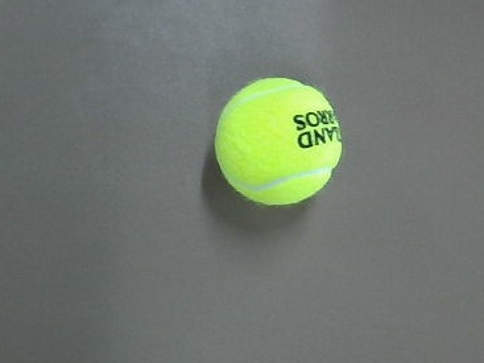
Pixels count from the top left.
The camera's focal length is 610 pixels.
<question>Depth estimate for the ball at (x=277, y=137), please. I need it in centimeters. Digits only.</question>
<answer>28.9</answer>
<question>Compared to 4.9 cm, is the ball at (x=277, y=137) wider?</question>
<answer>yes</answer>
